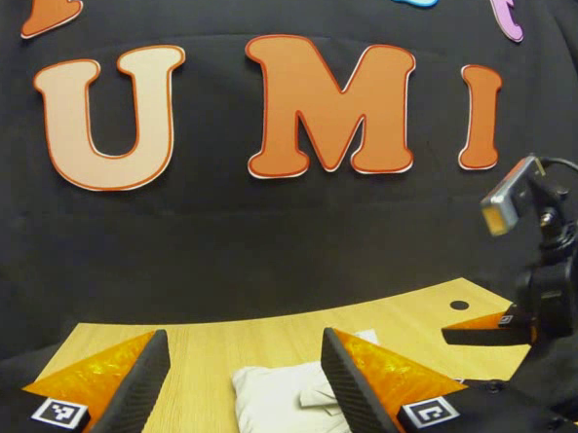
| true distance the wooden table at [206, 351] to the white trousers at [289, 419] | 9.2in |
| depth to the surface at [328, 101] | 19.1in |
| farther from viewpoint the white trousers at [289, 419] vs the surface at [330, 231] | the surface at [330, 231] |
